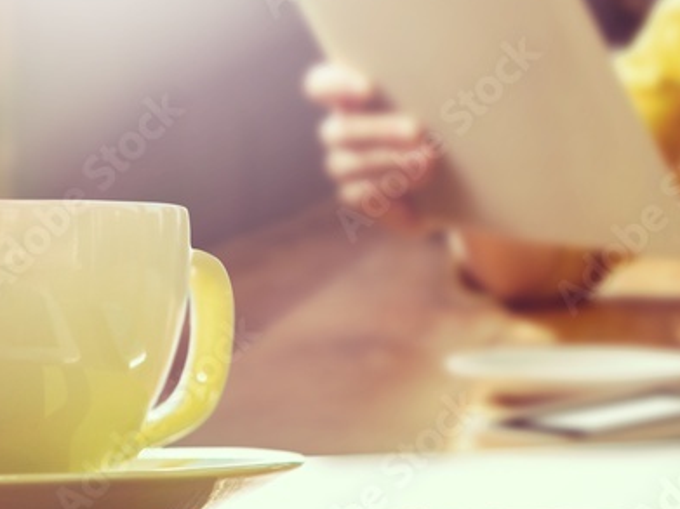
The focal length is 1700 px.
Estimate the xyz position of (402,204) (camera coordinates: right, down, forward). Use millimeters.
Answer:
(61, -50, 1671)

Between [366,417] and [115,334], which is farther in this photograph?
[366,417]

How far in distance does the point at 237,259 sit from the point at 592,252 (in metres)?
0.95

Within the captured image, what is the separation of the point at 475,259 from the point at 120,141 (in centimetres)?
53

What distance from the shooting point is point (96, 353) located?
1.32 ft

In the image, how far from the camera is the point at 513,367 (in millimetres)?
1135

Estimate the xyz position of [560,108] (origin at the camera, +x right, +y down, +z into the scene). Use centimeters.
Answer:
(17, -11, 133)

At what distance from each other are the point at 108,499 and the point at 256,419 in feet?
2.21

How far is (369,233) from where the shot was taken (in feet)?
9.94

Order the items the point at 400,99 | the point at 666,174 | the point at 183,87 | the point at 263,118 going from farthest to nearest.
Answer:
the point at 263,118 > the point at 183,87 > the point at 400,99 > the point at 666,174

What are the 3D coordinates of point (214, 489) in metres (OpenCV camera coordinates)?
(-0.03, 0.05, 0.37)

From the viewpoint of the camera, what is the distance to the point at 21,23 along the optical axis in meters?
1.99

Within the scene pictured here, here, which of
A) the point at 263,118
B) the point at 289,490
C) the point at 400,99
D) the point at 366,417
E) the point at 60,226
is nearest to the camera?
the point at 60,226

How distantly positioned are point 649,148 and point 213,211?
1.42 metres

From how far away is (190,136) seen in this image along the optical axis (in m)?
2.50

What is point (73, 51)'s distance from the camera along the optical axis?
2.08 metres

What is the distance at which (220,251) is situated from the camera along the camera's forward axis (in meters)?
2.73

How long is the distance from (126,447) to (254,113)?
251 cm

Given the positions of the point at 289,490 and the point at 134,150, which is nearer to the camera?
the point at 289,490

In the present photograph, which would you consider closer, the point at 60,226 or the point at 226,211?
the point at 60,226

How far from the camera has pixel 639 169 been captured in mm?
1346

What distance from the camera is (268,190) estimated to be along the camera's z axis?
3074 mm

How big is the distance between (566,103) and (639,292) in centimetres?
60
